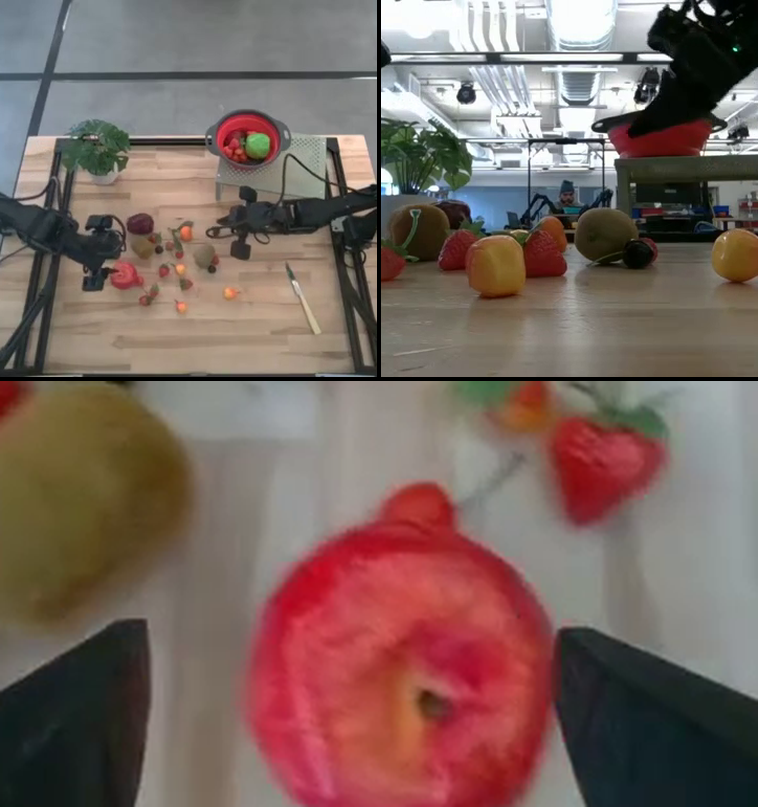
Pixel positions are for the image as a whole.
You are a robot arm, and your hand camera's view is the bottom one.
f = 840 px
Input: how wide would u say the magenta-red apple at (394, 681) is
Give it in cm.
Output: 7.2
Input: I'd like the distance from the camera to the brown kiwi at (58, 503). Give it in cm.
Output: 20.4
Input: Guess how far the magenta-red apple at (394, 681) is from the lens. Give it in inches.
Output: 7.2
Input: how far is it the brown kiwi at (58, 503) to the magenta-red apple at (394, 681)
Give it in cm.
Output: 9.1
